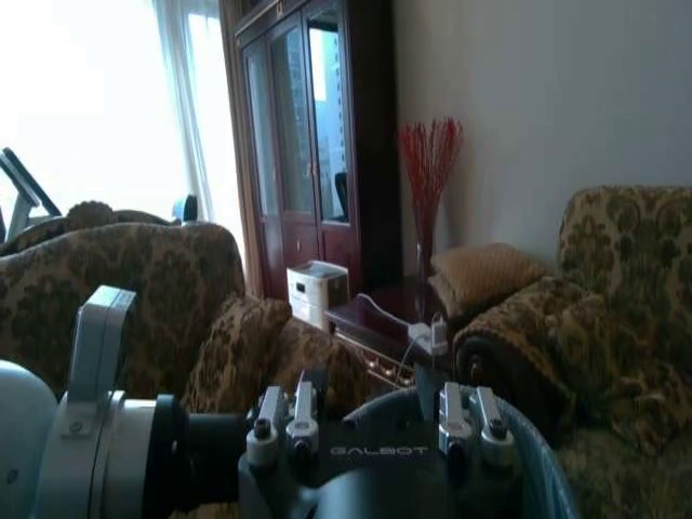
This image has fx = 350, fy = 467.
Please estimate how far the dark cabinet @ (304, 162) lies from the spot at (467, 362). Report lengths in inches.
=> about 76.1 inches
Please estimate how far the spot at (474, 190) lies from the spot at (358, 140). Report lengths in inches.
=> about 30.0 inches
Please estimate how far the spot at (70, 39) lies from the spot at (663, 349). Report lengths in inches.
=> about 158.3 inches
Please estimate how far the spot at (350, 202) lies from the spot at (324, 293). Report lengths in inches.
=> about 20.7 inches
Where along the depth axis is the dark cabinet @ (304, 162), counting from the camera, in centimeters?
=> about 278.1 centimeters
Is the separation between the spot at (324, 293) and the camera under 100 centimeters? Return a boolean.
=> false
